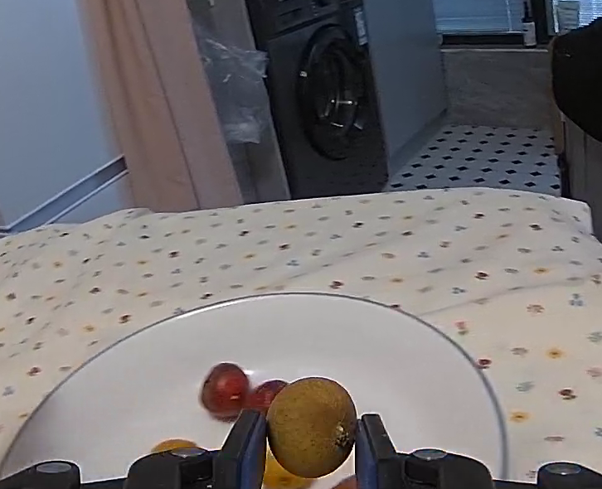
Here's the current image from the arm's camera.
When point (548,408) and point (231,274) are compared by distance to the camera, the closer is point (548,408).
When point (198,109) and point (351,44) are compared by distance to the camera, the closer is point (198,109).
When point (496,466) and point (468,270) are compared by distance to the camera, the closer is point (496,466).
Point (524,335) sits 0.293 meters from the camera.
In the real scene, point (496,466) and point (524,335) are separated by 0.117 meters, point to point.
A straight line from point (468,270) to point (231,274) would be 0.159 meters long.
